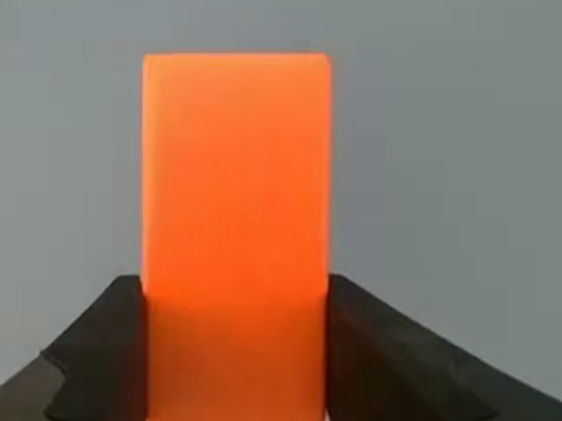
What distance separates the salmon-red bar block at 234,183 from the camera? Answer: 96mm or so.
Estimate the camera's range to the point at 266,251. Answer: 97mm, roughly.
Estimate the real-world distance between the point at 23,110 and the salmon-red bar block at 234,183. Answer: It's about 104mm.
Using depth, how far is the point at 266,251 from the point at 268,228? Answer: ~4mm
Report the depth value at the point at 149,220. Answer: Maybe 96mm.
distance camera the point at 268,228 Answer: The point at 268,228 sits about 97mm away.
